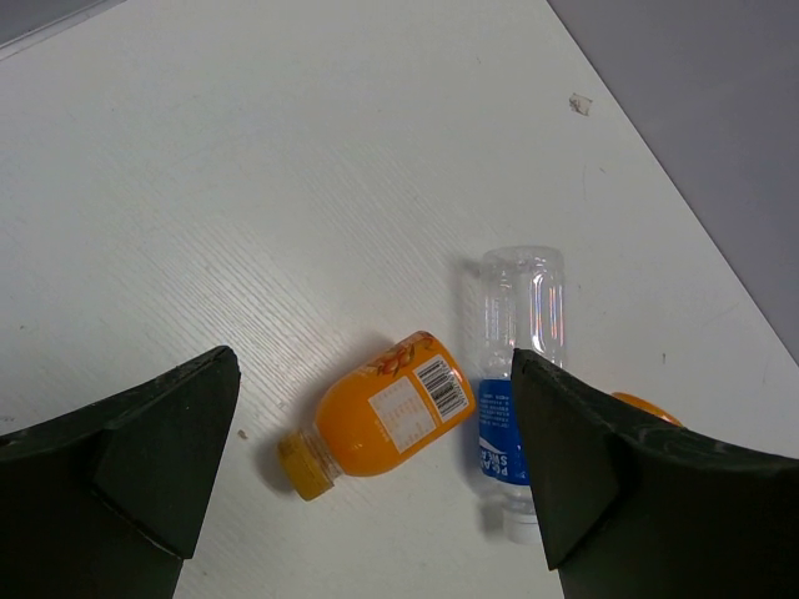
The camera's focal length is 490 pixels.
[INFO] fingertip-to-bottle @ (x=397, y=402) lateral offset (cm; count right as positive): +0.9
[INFO] the blue label offset left or right of the jaws (cm; positive means right): +8.2
[INFO] camera range to the blue label (cm): 33.1
